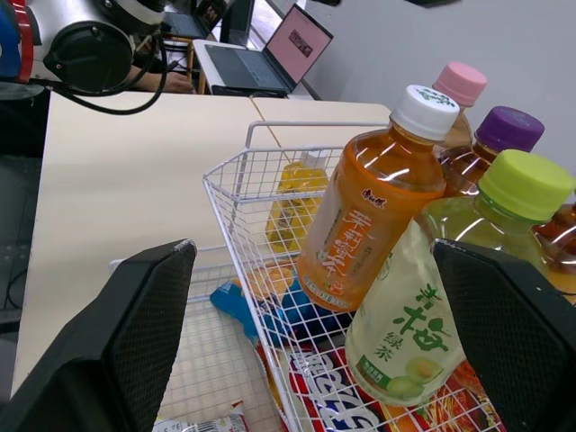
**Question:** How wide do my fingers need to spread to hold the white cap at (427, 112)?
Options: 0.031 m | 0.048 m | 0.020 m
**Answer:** 0.031 m

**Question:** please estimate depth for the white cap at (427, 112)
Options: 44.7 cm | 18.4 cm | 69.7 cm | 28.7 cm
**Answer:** 18.4 cm

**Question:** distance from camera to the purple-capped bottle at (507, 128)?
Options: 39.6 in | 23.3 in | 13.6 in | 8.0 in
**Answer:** 8.0 in

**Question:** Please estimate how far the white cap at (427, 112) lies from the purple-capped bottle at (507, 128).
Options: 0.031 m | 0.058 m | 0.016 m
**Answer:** 0.058 m

